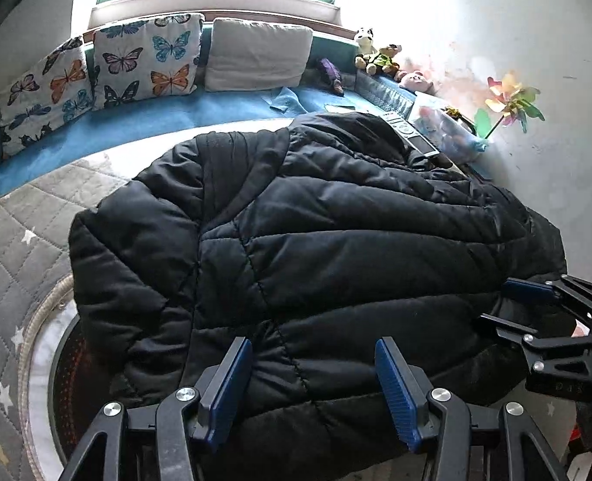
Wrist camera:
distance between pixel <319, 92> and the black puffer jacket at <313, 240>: 67.8 inches
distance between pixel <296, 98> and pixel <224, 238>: 55.0 inches
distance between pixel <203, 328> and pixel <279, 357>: 1.6 inches
